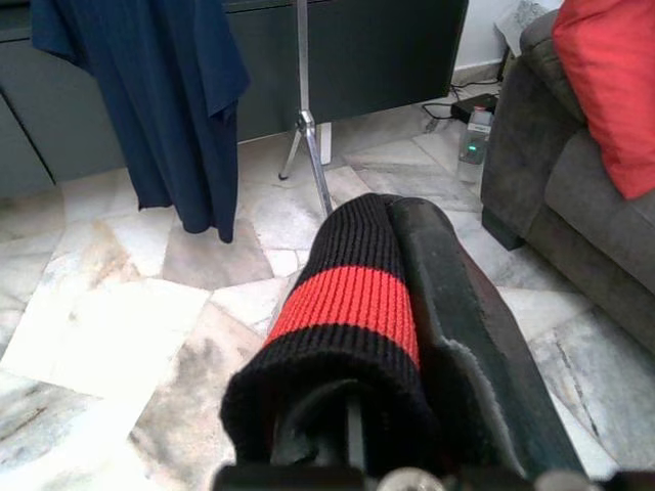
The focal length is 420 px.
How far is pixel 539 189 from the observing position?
930 millimetres

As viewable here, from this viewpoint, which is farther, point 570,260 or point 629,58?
point 570,260

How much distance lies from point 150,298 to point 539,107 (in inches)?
38.85

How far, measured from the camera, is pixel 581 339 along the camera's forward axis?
3.075 ft

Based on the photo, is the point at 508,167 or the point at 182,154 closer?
the point at 182,154

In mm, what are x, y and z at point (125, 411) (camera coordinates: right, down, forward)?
(-404, 339, 822)

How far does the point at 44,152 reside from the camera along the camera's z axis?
3.059 ft

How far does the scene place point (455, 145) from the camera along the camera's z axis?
4.882 feet

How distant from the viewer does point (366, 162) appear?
4.662ft

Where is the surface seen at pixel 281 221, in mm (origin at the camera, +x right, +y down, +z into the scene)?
(-136, -58, 1215)

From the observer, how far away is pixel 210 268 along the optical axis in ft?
3.551

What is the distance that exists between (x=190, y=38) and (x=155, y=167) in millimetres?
380

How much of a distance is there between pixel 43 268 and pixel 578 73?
1.285m

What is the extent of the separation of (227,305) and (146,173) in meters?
0.364

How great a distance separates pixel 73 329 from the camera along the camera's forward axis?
95.5 centimetres

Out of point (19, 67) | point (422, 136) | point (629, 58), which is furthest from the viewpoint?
point (422, 136)

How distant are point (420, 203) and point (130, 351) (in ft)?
3.202

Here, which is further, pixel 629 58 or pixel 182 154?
pixel 182 154

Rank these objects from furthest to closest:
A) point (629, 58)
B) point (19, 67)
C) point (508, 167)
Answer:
1. point (508, 167)
2. point (19, 67)
3. point (629, 58)

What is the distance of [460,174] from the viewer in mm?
1373

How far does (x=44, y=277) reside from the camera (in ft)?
3.504

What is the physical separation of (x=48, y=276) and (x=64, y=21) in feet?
2.075

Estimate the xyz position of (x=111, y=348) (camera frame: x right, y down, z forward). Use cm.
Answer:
(-48.4, 23.8, 92.0)
